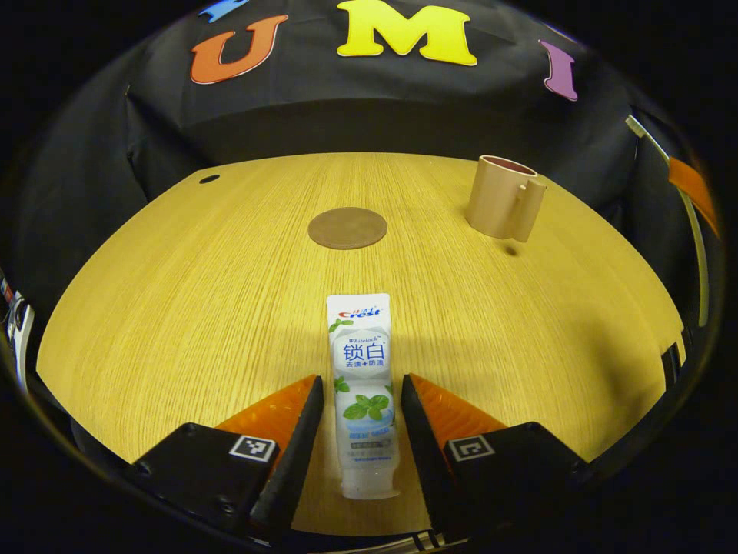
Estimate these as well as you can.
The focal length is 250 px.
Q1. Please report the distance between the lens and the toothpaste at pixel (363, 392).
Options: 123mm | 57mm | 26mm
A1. 123mm

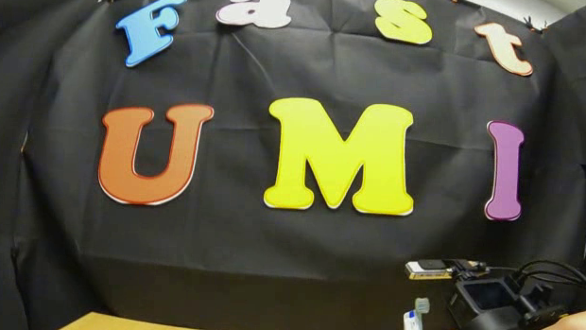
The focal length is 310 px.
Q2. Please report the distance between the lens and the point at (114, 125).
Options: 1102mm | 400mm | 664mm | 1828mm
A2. 664mm

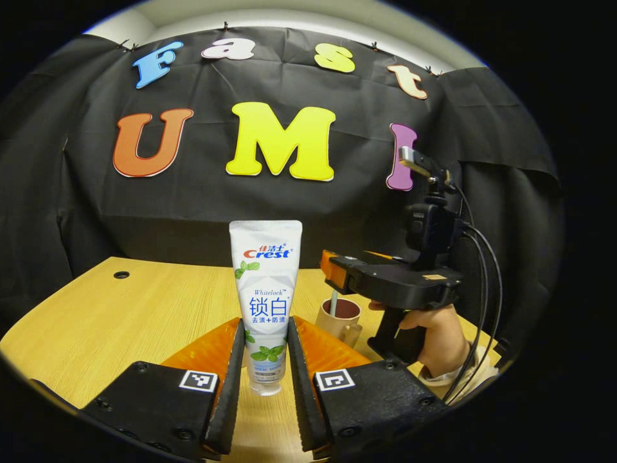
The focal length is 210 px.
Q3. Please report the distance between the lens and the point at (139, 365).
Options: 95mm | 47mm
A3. 47mm

